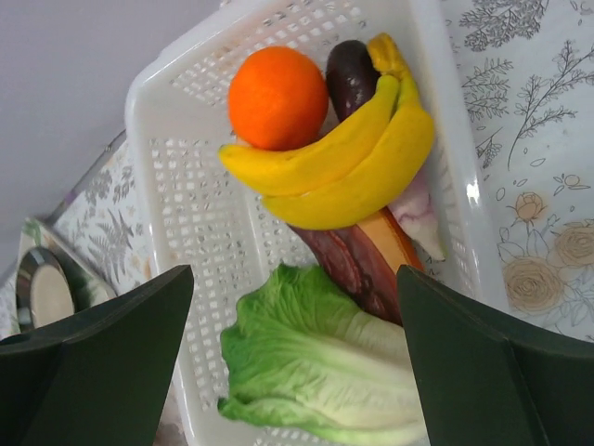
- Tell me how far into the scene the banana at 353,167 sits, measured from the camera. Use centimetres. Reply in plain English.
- Maybe 21.3 cm.
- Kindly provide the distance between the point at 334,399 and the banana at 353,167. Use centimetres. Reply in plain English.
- Roughly 14.9 cm.
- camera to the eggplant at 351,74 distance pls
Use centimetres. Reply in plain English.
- That's 24.7 cm.
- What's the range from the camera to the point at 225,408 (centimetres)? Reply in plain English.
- I'd estimate 27.3 cm.
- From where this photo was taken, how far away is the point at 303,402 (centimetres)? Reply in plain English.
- That's 24.5 cm.
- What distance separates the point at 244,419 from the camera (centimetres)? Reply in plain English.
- 27.1 cm or so.
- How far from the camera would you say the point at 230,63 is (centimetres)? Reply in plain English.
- The camera is 28.8 cm from the point at 230,63.
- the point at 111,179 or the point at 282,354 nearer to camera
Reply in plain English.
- Closer: the point at 282,354
